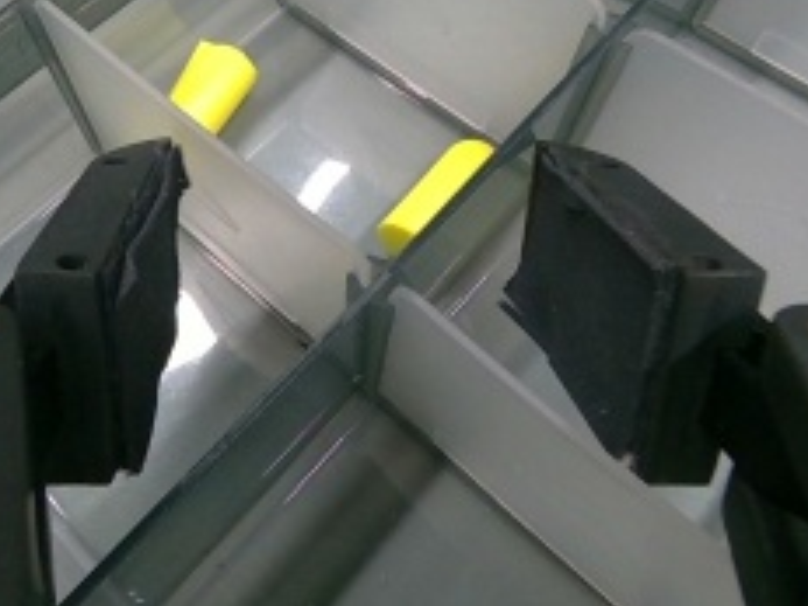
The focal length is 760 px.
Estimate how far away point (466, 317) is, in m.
0.123
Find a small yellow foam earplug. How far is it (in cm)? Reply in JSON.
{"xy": [222, 71], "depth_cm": 13.6}
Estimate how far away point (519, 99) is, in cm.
12.5
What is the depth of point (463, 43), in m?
0.125
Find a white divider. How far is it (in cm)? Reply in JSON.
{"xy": [292, 260], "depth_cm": 10.1}
